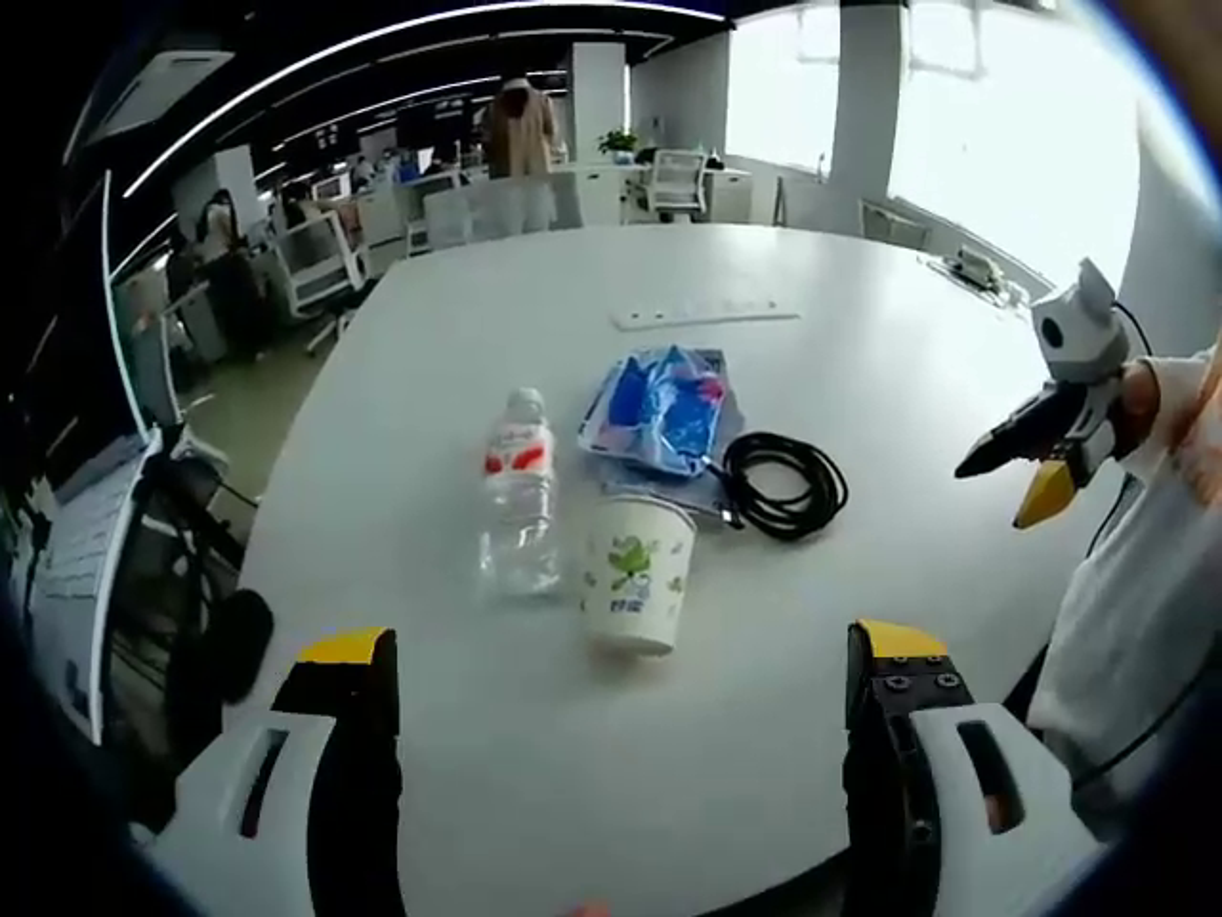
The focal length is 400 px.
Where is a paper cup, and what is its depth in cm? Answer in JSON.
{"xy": [638, 545], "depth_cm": 21.5}
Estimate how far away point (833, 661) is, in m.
0.214
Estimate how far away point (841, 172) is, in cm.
216.1
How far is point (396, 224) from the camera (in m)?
3.476
